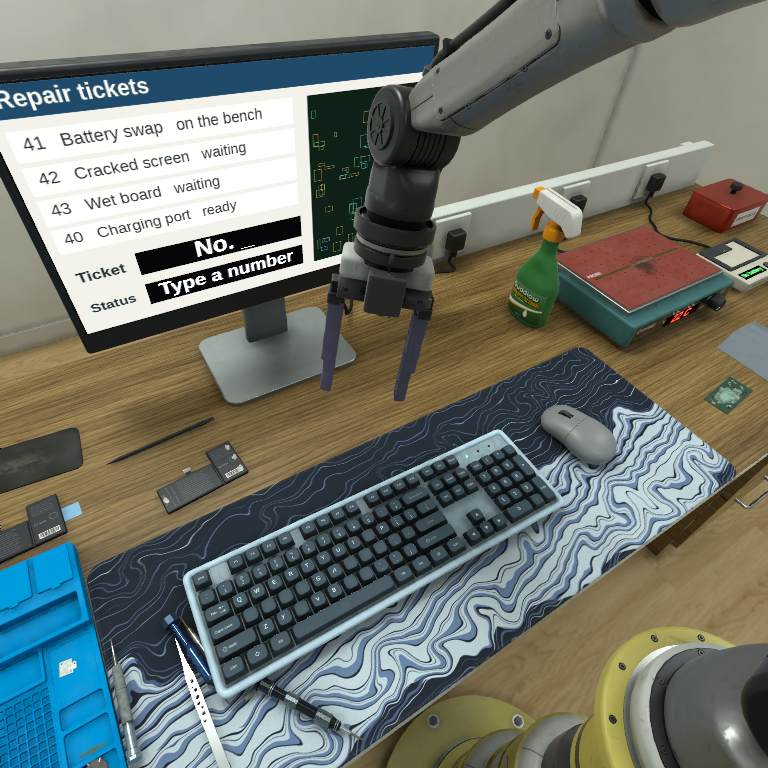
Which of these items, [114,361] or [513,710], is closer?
[114,361]

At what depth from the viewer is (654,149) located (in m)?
2.569

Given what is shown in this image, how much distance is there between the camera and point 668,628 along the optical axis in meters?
0.431

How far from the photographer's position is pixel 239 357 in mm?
796

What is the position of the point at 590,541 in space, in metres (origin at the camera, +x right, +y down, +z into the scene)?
(0.255, 0.195, 0.620)

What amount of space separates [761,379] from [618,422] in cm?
30.7

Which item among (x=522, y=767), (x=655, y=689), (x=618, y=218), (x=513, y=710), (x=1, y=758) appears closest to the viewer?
(x=655, y=689)

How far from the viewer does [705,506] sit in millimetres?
1230

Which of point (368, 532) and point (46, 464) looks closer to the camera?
point (368, 532)

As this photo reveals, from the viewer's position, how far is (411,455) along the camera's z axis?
692 mm

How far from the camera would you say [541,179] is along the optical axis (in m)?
2.741

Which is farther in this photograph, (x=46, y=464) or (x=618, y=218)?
(x=618, y=218)

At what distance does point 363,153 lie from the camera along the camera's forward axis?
65.6 centimetres

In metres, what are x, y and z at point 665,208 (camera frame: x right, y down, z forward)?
(0.715, -0.446, 1.275)

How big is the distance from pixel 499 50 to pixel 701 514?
51.87 inches

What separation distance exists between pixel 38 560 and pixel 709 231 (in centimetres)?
144.4

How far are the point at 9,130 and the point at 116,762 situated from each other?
0.571 m

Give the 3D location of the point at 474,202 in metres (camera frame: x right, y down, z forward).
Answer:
(0.179, -0.359, 0.993)

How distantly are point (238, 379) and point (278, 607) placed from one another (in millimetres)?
358

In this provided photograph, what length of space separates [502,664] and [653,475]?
75.5 cm

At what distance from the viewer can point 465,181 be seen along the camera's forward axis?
245.4 centimetres

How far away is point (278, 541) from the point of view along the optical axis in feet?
1.865

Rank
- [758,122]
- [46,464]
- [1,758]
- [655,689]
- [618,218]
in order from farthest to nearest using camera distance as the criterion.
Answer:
[758,122] > [618,218] > [46,464] > [1,758] > [655,689]
